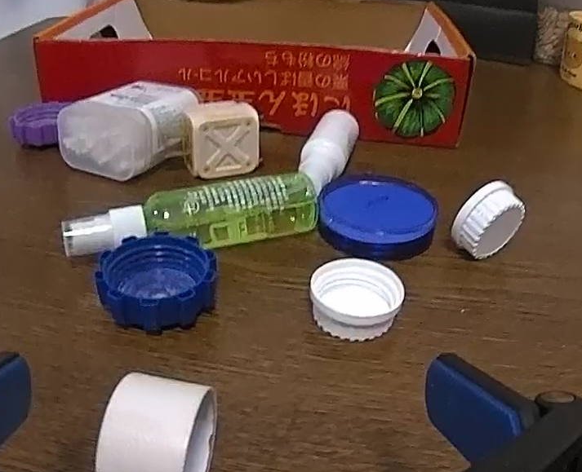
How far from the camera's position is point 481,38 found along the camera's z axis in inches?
26.77

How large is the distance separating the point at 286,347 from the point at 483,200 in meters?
0.128

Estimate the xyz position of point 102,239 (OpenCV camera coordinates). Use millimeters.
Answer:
(-91, 2, 285)

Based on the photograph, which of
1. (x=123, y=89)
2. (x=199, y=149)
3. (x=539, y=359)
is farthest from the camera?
(x=123, y=89)

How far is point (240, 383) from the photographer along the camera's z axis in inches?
9.30

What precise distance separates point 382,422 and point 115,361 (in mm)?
111

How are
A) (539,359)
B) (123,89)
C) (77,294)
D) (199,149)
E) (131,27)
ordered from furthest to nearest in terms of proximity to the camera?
1. (131,27)
2. (123,89)
3. (199,149)
4. (77,294)
5. (539,359)

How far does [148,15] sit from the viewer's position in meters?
0.628

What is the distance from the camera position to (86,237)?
284mm

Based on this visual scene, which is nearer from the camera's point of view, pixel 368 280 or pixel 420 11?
pixel 368 280

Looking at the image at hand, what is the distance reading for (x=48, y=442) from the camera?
0.202 meters

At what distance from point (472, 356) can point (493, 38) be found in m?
0.537

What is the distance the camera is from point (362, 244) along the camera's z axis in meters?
0.311

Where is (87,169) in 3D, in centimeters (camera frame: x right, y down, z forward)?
(-13.2, -4.4, 37.9)

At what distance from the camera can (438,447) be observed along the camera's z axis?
0.696 feet

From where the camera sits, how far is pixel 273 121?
1.455ft

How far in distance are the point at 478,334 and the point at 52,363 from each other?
0.188 metres

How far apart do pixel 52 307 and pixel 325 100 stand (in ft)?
0.823

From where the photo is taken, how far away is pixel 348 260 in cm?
28.3

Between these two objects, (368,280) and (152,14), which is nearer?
(368,280)

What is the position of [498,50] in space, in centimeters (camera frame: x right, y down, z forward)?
(25.5, -22.1, 68.3)

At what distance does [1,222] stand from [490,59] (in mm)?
586

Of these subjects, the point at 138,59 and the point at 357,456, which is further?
the point at 138,59
